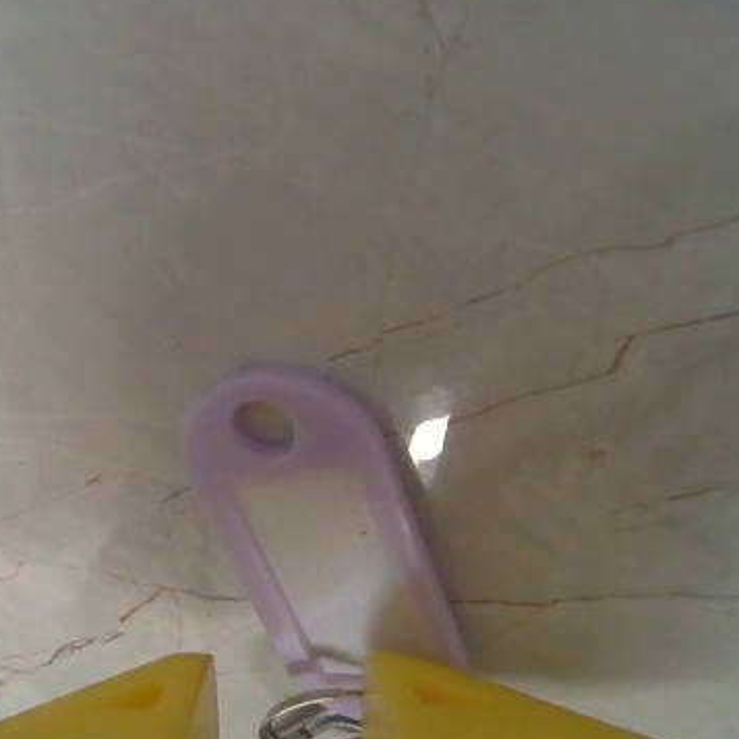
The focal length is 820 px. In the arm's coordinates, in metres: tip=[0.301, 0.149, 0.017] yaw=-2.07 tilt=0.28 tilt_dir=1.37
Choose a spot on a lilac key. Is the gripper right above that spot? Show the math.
Lilac key: at (315, 510)
Going straight down, the gripper lands at: (301, 648)
Offset right in the picture ≈ 0.002 m
Offset up in the picture ≈ 0.023 m
Picture right, in the arm's axes = (cos(yaw), sin(yaw)) = (cos(-2.07), sin(-2.07)) = (-0.479, -0.878)
Picture up, in the arm's axes = (-sin(yaw), cos(yaw)) = (0.878, -0.479)
Move = offset right · picture right + offset up · picture up = 0.002 · (-0.479, -0.878) + 0.023 · (0.878, -0.479) = (0.019, -0.013) m
New position = tip + move = (0.301, 0.149) + (0.019, -0.013) = (0.320, 0.136) m
Length of the move = √(0.019² + (-0.013)²) = 0.023 m
Lined up (within 0.02 m)? 0.023 ≥ 0.02, so no
